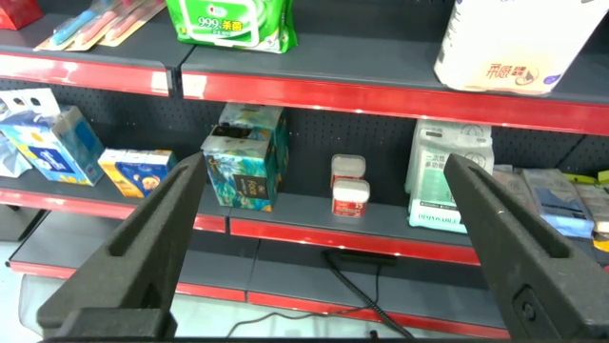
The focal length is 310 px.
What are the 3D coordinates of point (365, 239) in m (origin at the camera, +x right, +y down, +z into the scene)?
(0.135, 0.142, 0.715)

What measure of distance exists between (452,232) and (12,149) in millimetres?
1073

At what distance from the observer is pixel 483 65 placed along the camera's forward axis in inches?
15.52

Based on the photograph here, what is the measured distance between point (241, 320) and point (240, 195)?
500 mm

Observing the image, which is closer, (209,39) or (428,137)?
(209,39)

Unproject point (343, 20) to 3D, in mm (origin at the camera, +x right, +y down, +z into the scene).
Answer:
(66, -287, 569)

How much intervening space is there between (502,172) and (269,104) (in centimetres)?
67.4

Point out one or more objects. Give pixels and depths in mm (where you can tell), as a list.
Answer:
- teal box (245, 157): 616 mm
- small red-and-white jar (349, 186): 713 mm
- pale green packet (440, 177)

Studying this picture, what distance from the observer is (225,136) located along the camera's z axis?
63.7 centimetres

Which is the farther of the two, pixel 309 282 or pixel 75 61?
pixel 309 282

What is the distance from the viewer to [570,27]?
353 millimetres

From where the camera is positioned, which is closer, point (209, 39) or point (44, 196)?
point (209, 39)

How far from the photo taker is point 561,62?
381 millimetres

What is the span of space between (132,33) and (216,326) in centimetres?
84.5

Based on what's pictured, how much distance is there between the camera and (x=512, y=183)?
2.562 ft

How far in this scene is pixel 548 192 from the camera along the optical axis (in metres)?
0.764

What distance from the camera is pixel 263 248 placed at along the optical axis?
3.449 ft

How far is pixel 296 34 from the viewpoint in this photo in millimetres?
526
